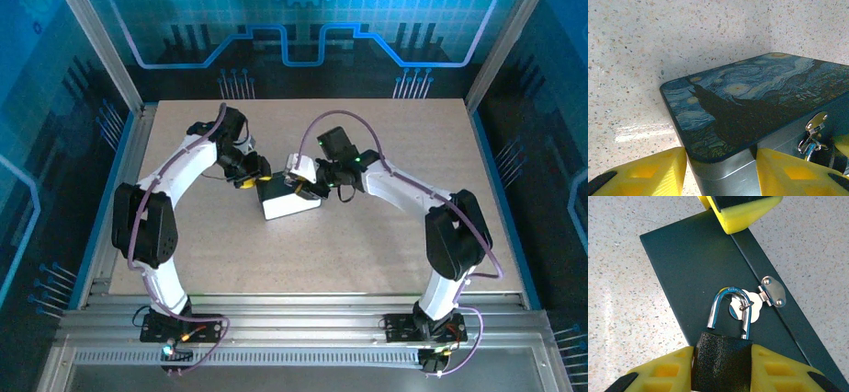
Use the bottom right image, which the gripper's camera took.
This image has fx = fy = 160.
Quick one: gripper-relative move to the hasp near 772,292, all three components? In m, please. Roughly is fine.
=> Right 0.03 m; up 0.03 m; forward 0.03 m
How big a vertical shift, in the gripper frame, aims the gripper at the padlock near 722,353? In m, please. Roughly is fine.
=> Up 0.01 m
